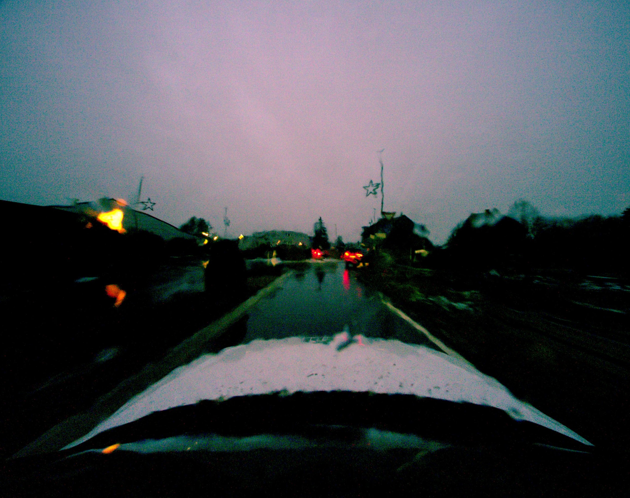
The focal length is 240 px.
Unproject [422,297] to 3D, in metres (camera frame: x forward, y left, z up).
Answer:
(7.52, -3.27, -1.57)

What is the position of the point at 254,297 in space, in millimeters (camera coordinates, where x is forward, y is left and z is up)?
(6890, 1894, -1440)

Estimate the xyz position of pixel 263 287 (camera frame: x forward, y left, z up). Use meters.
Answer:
(8.75, 2.08, -1.44)

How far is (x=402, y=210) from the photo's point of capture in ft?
47.6

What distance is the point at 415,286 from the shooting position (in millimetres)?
8577

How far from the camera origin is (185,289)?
20.2 ft

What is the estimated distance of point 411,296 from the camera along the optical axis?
24.4ft

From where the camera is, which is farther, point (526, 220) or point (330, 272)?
point (330, 272)

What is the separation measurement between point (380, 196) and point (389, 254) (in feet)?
89.3

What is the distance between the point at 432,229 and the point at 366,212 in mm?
18253

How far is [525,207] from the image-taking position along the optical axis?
1976 centimetres

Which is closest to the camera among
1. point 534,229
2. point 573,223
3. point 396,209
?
point 396,209

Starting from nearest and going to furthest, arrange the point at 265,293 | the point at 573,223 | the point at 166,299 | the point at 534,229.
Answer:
the point at 166,299 < the point at 265,293 < the point at 534,229 < the point at 573,223

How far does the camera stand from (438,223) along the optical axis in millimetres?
28939

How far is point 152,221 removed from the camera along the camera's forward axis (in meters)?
36.7

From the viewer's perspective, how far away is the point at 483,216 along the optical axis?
5225 cm

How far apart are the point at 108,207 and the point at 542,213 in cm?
4815

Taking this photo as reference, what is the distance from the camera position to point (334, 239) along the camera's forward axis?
64302mm

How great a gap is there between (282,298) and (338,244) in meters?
57.1

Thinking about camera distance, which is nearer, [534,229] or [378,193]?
[378,193]

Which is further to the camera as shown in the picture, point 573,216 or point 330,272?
point 573,216

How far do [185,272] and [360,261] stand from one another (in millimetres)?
29337

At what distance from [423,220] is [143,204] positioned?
31.2 metres
